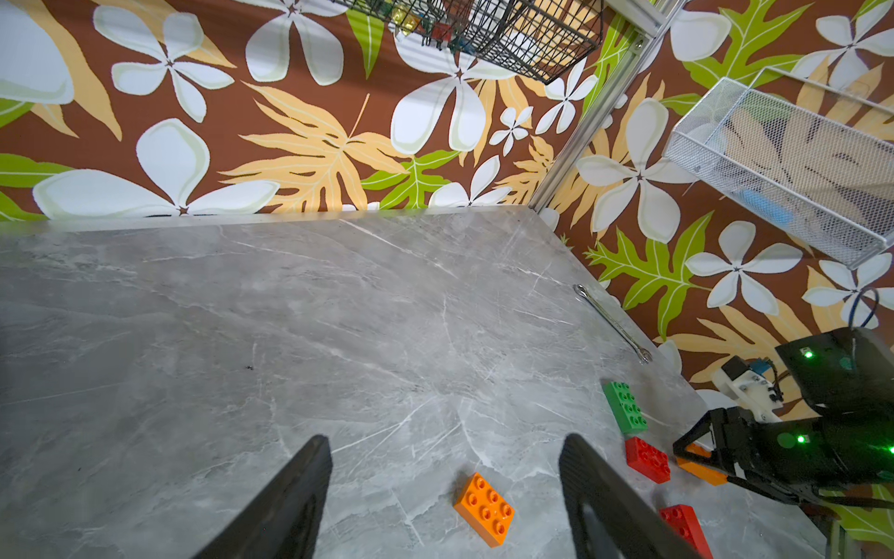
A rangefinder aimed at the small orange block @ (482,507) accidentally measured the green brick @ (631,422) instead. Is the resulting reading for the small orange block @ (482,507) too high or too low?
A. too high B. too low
A
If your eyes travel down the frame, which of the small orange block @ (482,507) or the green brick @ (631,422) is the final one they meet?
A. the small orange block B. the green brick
A
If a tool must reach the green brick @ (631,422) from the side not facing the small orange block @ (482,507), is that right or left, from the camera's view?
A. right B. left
A
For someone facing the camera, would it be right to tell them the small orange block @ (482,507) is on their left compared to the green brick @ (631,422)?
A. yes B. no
B
